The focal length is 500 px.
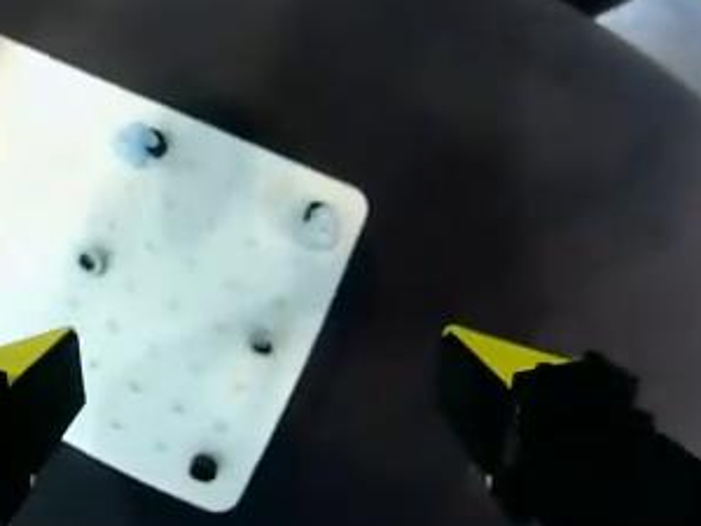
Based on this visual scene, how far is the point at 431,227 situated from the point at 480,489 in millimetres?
134

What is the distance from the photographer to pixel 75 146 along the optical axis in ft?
0.64

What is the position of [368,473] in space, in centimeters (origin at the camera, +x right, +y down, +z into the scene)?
(1.0, 9.8, 21.5)

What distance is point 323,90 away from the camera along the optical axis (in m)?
0.23

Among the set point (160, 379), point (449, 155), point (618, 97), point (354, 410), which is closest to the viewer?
point (160, 379)

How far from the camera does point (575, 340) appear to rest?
241 millimetres

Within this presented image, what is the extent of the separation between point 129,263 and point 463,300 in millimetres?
152

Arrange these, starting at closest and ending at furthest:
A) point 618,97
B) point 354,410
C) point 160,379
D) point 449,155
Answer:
1. point 160,379
2. point 354,410
3. point 449,155
4. point 618,97

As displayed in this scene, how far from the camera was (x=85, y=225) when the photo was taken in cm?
19.3

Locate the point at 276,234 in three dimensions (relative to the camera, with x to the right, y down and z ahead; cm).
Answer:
(-3.1, -1.2, 20.9)

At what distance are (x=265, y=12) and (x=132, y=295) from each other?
155 millimetres

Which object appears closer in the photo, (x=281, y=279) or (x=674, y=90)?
(x=281, y=279)

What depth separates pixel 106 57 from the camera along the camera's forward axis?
8.17 inches

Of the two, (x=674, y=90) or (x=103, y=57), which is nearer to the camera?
(x=103, y=57)

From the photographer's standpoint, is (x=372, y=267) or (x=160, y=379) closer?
(x=160, y=379)

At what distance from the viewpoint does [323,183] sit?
216 mm

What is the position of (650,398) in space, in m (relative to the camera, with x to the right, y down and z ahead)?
(0.178, 0.088, 0.248)

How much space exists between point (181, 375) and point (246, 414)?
0.03 meters

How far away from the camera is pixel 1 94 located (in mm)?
188

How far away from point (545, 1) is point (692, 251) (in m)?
0.19

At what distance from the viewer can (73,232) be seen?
192mm

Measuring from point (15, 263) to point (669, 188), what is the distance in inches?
14.28

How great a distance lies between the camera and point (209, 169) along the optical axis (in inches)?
8.12
